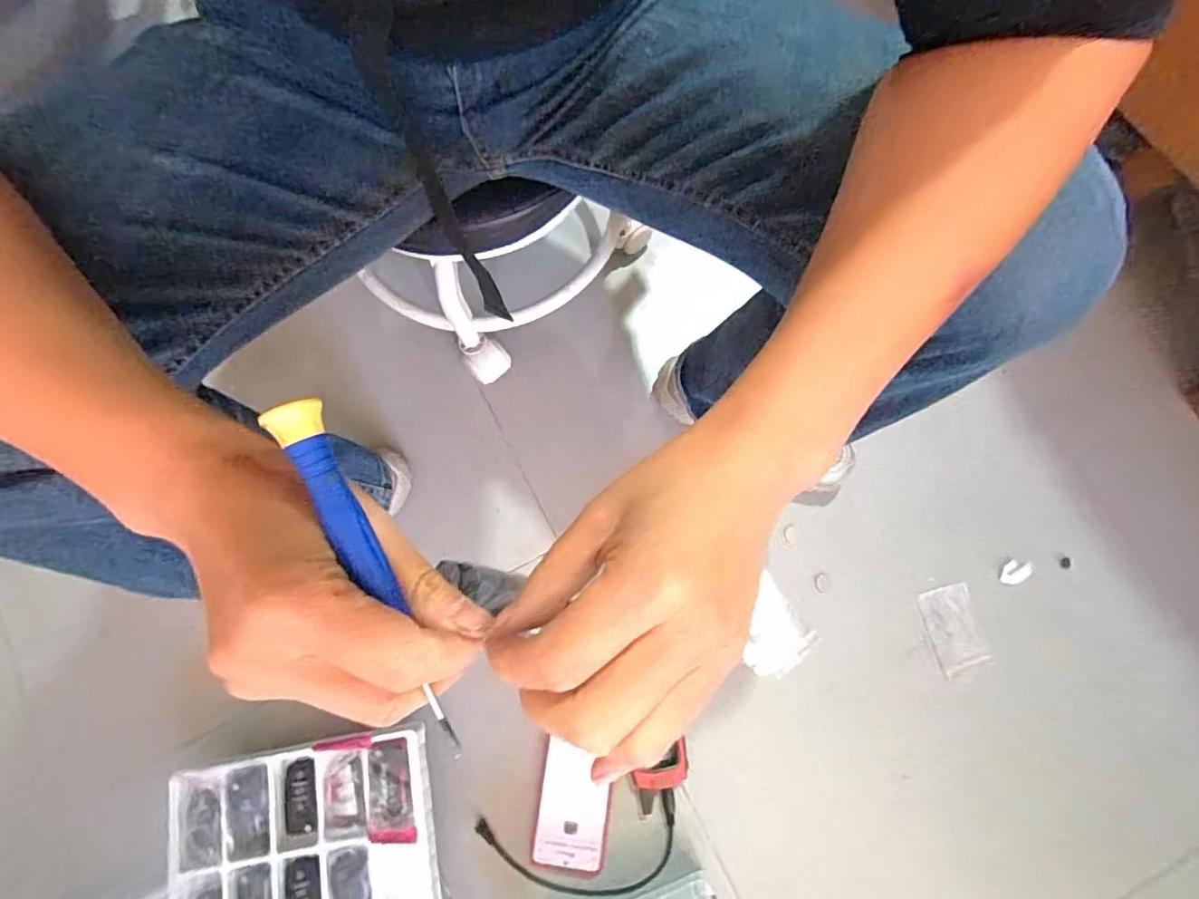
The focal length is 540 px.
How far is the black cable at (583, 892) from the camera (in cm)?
56.8
